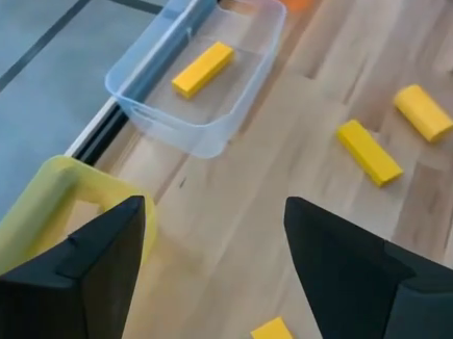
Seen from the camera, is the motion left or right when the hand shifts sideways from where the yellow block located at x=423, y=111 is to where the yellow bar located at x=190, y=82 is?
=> Left.
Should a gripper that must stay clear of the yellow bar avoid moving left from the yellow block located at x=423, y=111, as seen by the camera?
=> Yes.
